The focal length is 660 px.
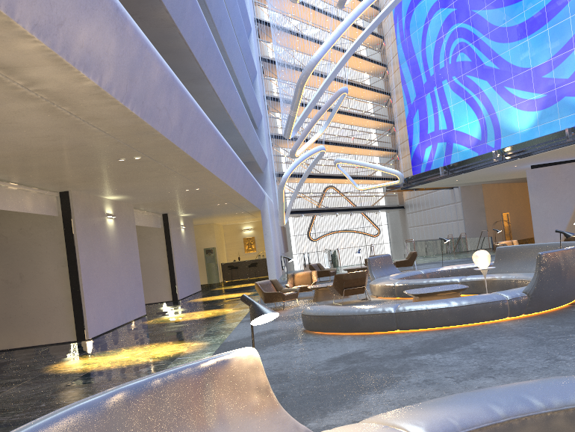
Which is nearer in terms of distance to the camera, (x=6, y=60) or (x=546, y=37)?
(x=6, y=60)

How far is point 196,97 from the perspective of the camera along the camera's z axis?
21.8 m

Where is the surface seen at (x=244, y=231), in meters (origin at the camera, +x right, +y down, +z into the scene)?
(-2.76, 1.00, 42.93)

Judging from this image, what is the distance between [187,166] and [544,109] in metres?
20.1

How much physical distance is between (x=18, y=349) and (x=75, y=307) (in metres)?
1.58

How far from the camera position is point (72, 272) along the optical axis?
15249 mm

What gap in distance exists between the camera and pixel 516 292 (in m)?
10.3

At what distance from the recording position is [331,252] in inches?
1630

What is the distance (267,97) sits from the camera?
44539mm

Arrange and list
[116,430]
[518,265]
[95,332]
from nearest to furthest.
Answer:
1. [116,430]
2. [518,265]
3. [95,332]

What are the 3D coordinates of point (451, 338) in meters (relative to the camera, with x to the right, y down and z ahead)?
(2.29, 1.71, 9.10)

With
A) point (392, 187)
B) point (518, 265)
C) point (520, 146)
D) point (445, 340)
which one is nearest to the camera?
point (445, 340)

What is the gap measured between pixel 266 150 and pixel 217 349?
93.2 feet

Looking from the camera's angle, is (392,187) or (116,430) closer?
(116,430)

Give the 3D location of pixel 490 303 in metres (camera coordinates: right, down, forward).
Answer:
(3.13, 1.35, 10.02)

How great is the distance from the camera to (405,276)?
18178 millimetres

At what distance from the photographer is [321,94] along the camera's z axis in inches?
1110

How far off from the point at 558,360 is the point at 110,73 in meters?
5.68

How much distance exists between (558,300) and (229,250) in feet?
110

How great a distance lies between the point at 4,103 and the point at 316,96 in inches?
854

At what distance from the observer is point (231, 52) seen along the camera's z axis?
2437cm

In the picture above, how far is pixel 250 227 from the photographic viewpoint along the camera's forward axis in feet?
141
